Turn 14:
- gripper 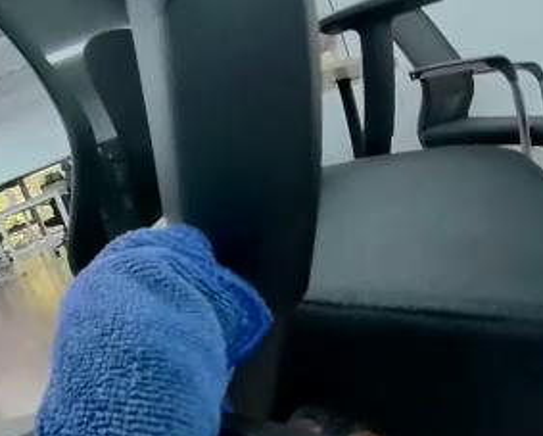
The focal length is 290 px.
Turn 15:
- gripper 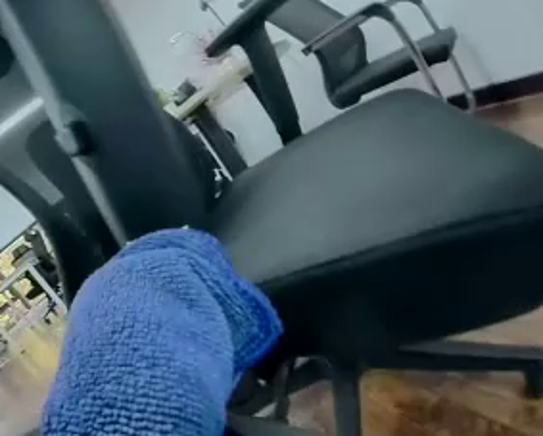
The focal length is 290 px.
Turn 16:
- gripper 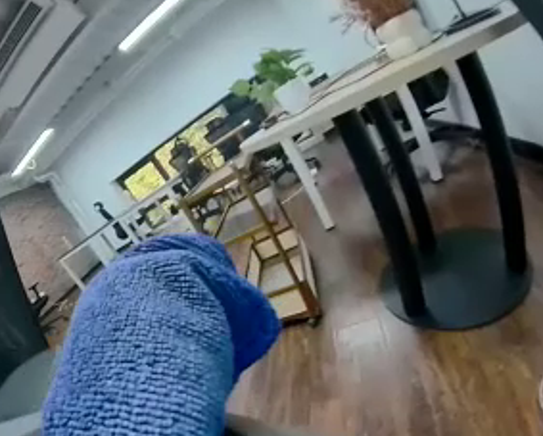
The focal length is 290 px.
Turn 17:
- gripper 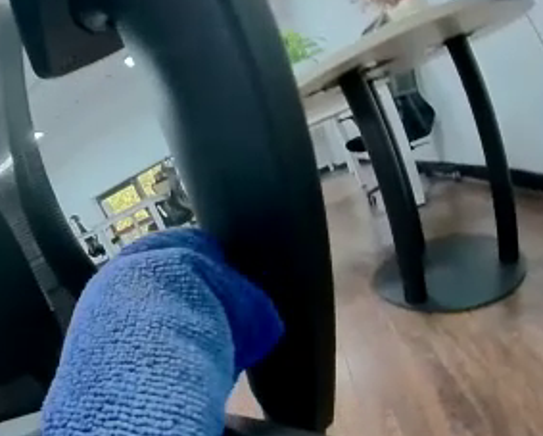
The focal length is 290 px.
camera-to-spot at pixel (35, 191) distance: 21.9 cm
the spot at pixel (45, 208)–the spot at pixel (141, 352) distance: 24.8 cm
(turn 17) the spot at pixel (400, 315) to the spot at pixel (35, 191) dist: 104.8 cm
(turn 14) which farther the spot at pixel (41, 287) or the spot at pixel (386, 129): the spot at pixel (41, 287)
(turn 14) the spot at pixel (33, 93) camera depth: 342.6 cm
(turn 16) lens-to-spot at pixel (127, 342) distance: 5.6 cm
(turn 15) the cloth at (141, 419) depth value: 5.0 cm
